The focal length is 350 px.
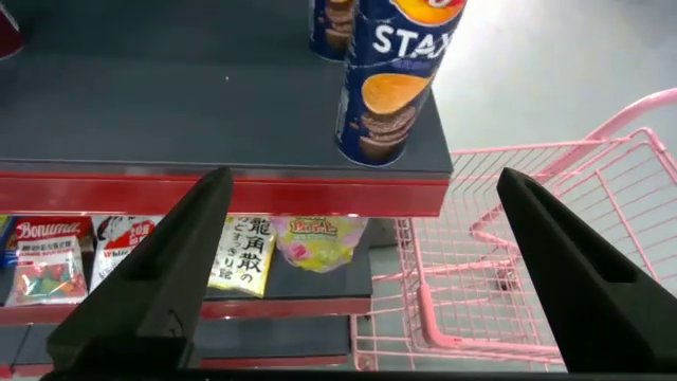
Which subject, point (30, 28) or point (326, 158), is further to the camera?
point (30, 28)

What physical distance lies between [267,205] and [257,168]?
0.035 meters

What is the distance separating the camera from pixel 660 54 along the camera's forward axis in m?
2.276

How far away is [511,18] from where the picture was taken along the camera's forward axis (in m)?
2.326

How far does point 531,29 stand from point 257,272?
2492 millimetres

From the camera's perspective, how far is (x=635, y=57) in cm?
224.0

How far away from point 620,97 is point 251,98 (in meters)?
2.482

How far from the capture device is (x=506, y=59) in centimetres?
211.1

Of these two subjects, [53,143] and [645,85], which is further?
[645,85]

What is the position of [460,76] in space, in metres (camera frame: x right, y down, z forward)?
(0.709, -0.666, 1.998)

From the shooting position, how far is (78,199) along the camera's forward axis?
0.290 meters

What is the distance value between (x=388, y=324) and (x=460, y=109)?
1257 mm

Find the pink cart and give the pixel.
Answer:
(593,181)

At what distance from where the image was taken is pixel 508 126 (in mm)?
1839

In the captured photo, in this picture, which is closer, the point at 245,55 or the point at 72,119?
the point at 72,119

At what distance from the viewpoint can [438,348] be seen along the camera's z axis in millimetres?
443

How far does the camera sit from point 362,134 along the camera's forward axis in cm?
27.6

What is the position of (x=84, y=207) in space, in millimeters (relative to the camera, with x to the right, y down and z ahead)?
(-215, 13, 295)
